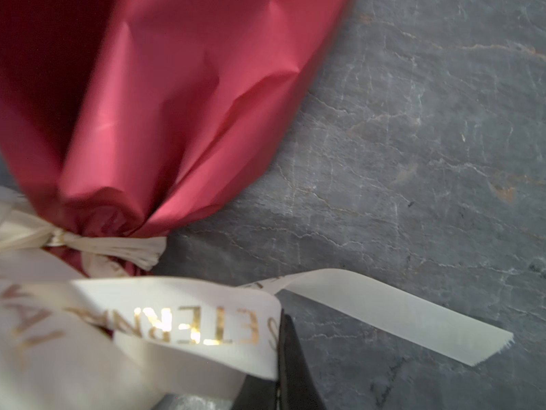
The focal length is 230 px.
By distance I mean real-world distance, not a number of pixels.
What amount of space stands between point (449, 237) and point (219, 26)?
0.613 feet

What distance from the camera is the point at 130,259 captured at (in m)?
0.11

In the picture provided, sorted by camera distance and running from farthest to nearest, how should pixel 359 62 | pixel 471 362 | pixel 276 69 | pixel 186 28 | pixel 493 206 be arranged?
pixel 359 62 > pixel 493 206 > pixel 471 362 > pixel 276 69 > pixel 186 28

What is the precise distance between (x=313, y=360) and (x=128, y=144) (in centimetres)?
14.4

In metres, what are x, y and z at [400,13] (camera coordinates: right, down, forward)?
(0.121, -0.171, 0.211)

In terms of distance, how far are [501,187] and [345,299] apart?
0.484 ft

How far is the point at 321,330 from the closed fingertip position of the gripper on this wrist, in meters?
0.06

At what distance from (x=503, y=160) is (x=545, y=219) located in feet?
0.16

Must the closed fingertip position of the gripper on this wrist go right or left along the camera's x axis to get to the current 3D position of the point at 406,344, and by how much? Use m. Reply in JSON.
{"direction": "right", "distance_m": 0.081}

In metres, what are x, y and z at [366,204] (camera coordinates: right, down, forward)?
(0.067, -0.001, 0.163)

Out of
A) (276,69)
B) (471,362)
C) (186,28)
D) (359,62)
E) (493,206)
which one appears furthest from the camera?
(359,62)

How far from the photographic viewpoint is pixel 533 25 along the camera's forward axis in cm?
21.8

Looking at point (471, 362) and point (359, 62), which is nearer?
point (471, 362)

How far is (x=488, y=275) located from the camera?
15.6cm

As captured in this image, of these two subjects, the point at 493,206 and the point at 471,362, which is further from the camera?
the point at 493,206

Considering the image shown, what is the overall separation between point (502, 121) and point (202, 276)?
0.26 m

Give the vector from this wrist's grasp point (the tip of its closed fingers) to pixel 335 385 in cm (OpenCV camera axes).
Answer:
(3.6, 5.0, 4.0)

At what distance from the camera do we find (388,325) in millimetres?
144

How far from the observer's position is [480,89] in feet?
0.64

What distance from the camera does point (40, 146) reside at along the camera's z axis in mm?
89

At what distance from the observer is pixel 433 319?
0.15 m

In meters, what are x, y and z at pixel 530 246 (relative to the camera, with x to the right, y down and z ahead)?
(0.185, 0.028, 0.162)

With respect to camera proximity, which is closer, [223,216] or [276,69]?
[276,69]

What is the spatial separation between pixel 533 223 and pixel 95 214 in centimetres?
27.8

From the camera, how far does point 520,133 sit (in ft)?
0.61

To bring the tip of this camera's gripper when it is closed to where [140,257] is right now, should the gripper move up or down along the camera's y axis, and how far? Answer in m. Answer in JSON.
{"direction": "up", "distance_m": 0.024}

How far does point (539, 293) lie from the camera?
0.15 meters
